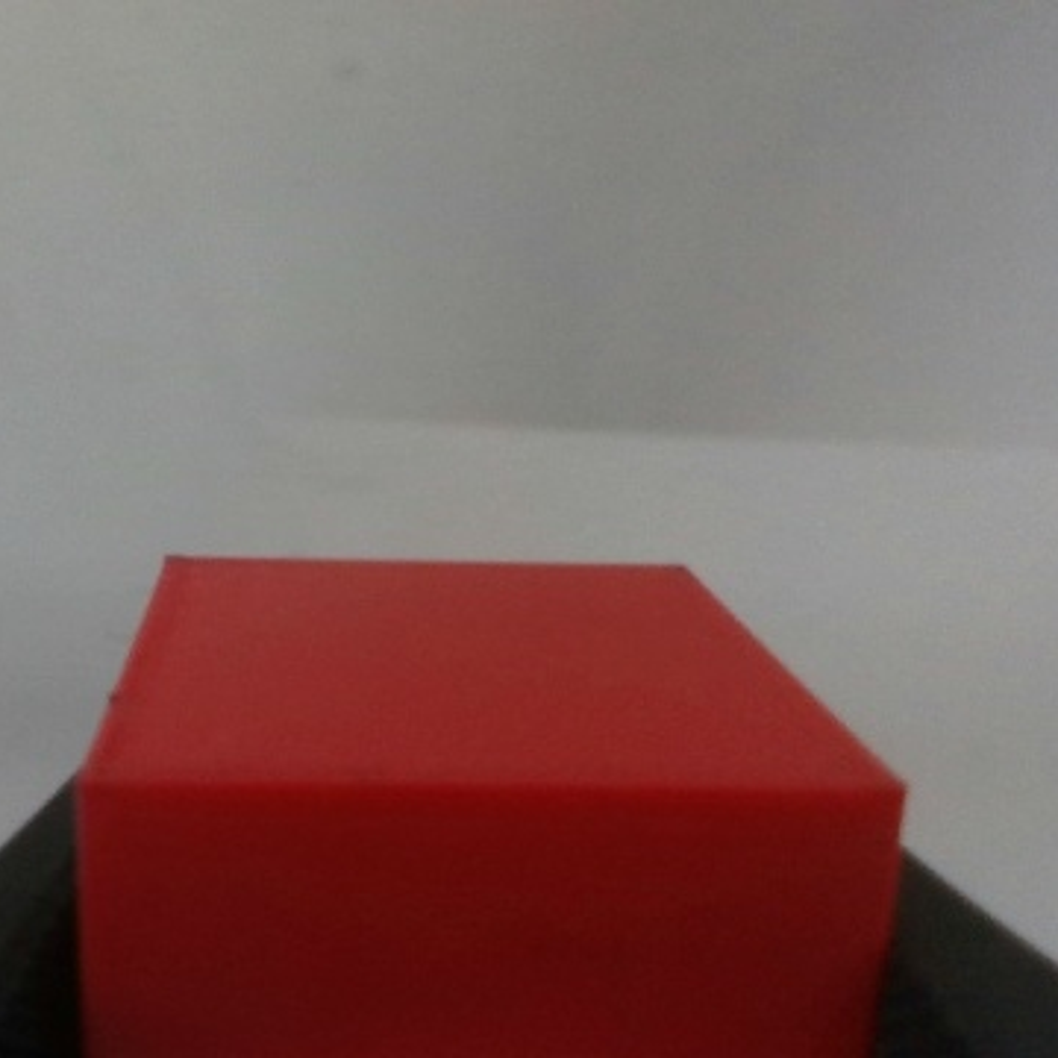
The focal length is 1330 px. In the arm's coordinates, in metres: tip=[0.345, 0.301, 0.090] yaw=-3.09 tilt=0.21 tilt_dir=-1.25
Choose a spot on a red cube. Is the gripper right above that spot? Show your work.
Red cube: at (483, 809)
Going straight down, the gripper lands at: (433, 880)
Gap right in the picture ≈ 0.004 m
Gap up in the picture ≈ 0.015 m
Picture right, in the arm's axes = (cos(yaw), sin(yaw)) = (cos(-3.09), sin(-3.09)) = (-0.999, -0.052)
Picture up, in the arm's axes = (-sin(yaw), cos(yaw)) = (0.052, -0.999)
Move = gap right × picture right + gap up × picture up = 0.004 × (-0.999, -0.052) + 0.015 × (0.052, -0.999) = (-0.003, -0.015) m
Goal = tip + move = (0.345, 0.301) + (-0.003, -0.015) = (0.342, 0.286) m
Distance to move = √((-0.003)² + (-0.015)²) = 0.015 m
Lined up (within 0.02 m)? 0.015 < 0.02, so yes
